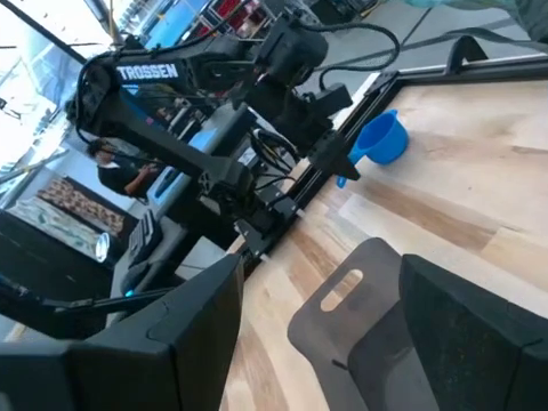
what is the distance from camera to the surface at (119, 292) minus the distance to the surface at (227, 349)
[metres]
~1.033 m
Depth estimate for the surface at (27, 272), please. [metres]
~3.049 m
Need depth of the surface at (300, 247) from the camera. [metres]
~0.636 m
